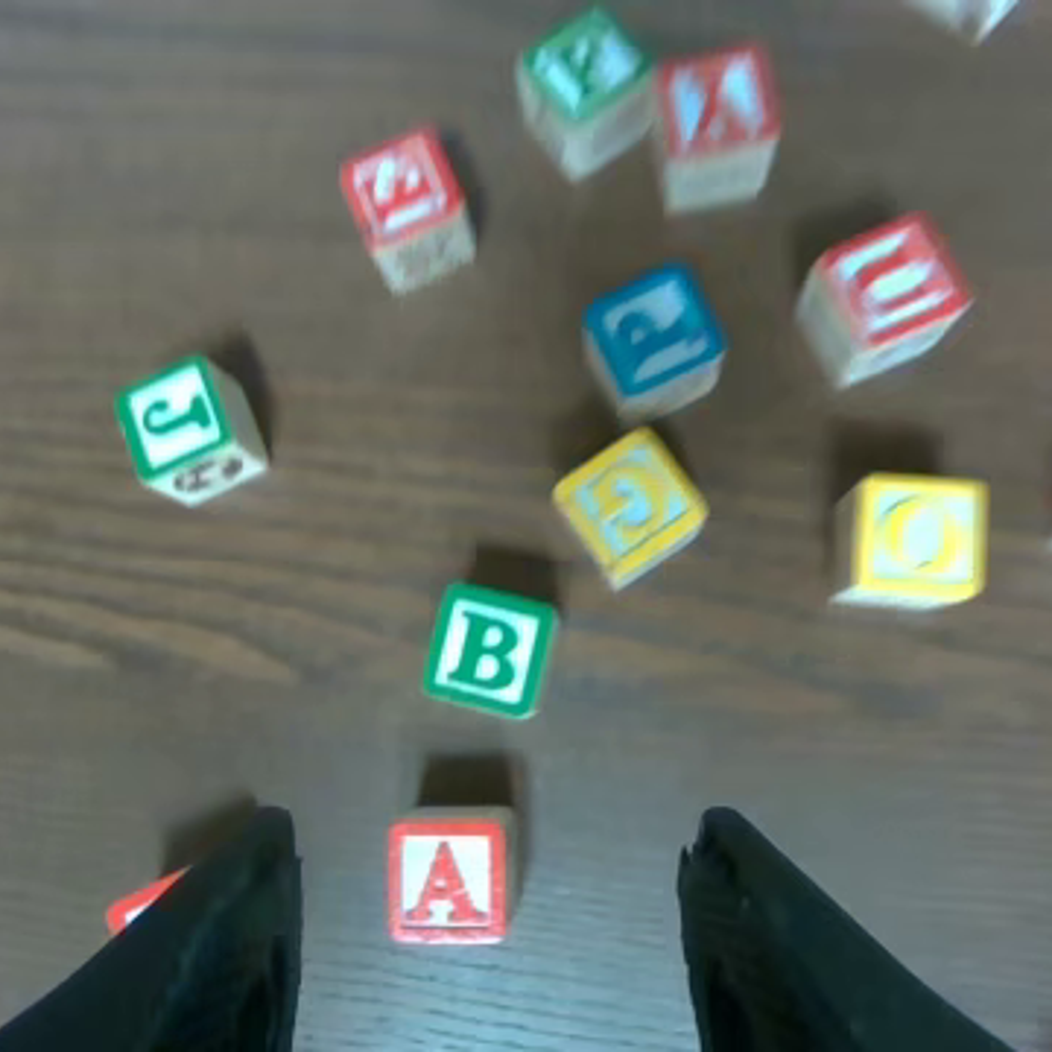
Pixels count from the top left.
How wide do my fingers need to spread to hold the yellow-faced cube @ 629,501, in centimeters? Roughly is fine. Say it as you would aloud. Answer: Three centimetres.
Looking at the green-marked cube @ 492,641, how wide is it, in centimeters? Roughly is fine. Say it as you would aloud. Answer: Three centimetres.
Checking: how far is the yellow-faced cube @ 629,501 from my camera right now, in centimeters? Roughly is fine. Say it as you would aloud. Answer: Twenty-five centimetres.
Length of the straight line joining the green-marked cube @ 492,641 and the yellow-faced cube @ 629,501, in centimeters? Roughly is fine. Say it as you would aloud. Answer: Five centimetres.
